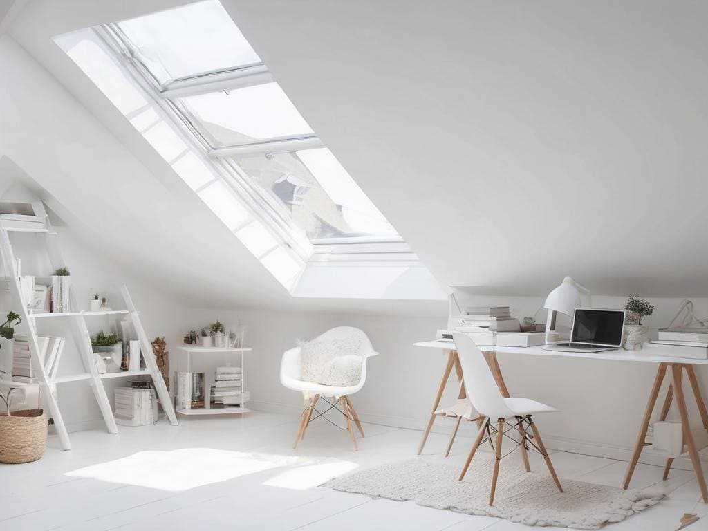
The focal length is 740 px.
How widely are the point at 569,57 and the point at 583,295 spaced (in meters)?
1.93

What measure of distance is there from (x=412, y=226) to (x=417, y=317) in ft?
3.80

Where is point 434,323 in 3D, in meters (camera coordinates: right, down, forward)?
(0.55, 0.40, 5.06)

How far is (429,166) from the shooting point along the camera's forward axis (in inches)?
140

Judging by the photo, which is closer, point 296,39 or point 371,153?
point 296,39

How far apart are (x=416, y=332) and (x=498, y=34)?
2779 millimetres

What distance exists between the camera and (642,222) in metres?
3.46

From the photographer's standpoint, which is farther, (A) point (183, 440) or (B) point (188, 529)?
(A) point (183, 440)

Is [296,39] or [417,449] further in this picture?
[417,449]

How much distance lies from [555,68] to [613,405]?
228 cm

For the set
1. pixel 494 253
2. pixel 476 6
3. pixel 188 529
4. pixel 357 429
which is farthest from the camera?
pixel 357 429

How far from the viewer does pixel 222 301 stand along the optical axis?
5.90 m

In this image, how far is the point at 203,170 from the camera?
14.8 feet

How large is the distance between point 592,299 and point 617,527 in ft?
5.25

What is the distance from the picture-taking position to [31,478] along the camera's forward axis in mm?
3911

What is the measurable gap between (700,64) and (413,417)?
3220mm

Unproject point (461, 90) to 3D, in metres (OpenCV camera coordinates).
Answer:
(0.44, -0.71, 3.03)

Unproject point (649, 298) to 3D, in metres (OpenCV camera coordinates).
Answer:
(1.68, 0.19, 4.21)

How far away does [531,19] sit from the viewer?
2573 mm

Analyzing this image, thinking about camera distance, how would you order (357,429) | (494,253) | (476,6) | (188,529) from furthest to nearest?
(357,429)
(494,253)
(188,529)
(476,6)

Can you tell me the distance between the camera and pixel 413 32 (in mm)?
2811

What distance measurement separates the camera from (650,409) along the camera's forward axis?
3587 millimetres

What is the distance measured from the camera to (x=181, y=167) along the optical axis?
14.4 feet
